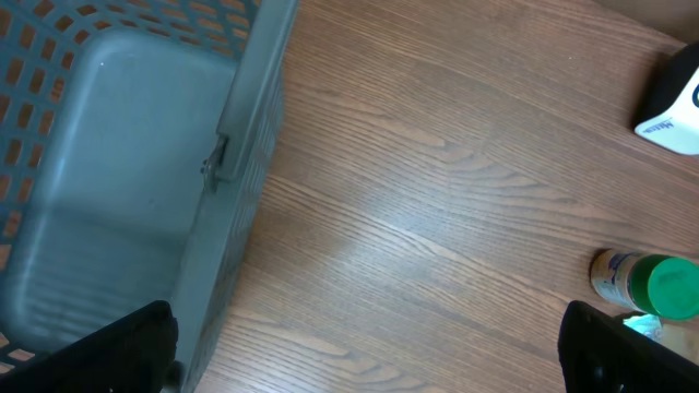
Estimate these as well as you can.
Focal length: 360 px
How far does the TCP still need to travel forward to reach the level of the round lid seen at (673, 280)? The approach depth from the fingertips to the round lid seen at (673, 280) is about 22.1 centimetres.
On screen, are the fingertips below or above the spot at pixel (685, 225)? The fingertips appear below the spot at pixel (685, 225) in the photo.
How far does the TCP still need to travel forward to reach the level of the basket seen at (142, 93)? The approach depth from the fingertips to the basket seen at (142, 93) is about 34.6 centimetres.
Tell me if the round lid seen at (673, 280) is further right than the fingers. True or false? true
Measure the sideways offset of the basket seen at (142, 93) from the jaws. The left-right offset of the basket seen at (142, 93) with respect to the end effector is 24.1 centimetres to the left.
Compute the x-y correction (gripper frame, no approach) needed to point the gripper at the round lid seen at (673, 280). To center the round lid seen at (673, 280) on the tool axis, the gripper moves 33.6 centimetres to the right and 16.6 centimetres down.
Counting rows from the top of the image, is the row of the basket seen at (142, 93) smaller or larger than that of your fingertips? The row number is smaller for the basket seen at (142, 93).
